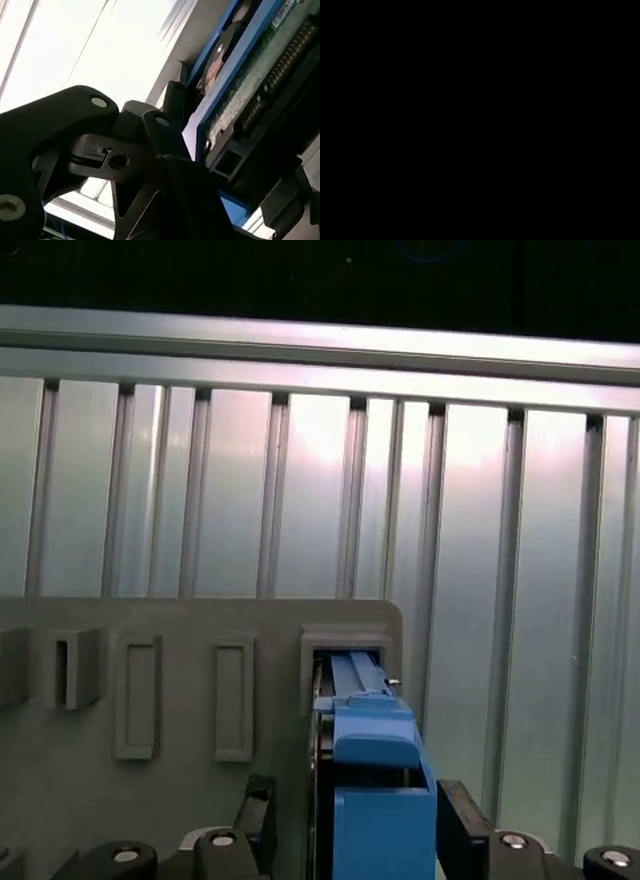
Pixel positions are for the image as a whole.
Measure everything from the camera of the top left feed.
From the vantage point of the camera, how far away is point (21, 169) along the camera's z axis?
7.6 cm

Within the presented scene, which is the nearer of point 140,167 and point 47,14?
point 140,167

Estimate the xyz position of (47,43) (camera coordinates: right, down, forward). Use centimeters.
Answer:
(-7.7, -5.2, 25.5)

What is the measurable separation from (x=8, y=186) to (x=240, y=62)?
86 millimetres

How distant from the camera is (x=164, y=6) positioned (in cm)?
23.6

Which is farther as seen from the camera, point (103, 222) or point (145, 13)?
point (103, 222)

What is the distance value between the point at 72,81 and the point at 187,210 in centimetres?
20.7

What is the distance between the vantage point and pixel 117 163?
116mm

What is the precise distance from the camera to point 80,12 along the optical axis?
0.799ft

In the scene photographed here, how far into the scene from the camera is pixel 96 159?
0.370 ft

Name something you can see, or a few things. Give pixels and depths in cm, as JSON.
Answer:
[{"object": "disk", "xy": [289, 75], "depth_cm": 9.1}]

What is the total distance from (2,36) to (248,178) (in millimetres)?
215

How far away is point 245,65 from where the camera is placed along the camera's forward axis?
121 mm

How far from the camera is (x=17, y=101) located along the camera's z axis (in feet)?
0.91

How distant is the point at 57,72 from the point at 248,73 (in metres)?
0.18

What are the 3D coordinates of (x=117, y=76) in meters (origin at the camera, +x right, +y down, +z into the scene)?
(-0.030, -0.031, 0.261)

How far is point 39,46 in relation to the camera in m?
0.26

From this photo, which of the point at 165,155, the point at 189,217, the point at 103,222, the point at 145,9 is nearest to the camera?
the point at 189,217
